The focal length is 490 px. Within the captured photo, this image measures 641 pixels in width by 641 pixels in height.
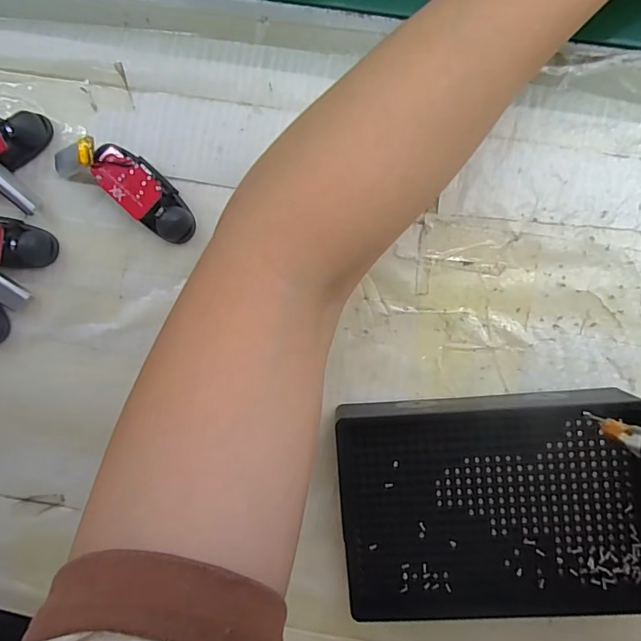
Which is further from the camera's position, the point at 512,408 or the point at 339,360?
the point at 339,360

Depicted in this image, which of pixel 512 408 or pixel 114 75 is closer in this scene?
pixel 512 408

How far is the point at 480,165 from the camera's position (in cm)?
24.1

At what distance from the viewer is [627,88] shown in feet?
0.78

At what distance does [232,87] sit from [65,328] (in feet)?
0.51

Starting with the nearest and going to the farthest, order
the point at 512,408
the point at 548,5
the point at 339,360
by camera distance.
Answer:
1. the point at 548,5
2. the point at 512,408
3. the point at 339,360

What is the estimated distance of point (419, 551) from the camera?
0.24m

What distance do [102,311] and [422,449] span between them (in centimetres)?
18.1

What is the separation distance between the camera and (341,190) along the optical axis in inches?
5.81

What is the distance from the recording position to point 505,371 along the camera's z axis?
247mm

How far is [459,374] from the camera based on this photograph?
249 mm

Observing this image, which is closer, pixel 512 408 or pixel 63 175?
pixel 512 408

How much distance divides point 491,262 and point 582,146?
0.237ft

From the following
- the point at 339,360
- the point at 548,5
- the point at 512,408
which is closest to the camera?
the point at 548,5

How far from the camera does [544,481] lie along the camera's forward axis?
0.23m

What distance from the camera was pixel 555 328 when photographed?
0.24 metres

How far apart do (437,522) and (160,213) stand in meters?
0.20

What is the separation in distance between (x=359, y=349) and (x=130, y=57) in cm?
19.7

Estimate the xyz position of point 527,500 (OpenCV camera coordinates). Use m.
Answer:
(0.096, 0.082, 0.232)

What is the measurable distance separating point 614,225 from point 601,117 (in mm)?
54

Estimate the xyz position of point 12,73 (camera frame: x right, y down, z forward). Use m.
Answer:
(-0.164, -0.133, 0.251)

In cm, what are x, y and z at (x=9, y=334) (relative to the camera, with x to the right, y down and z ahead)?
(-16.9, 0.7, 26.5)

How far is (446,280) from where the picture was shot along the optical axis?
0.811 feet
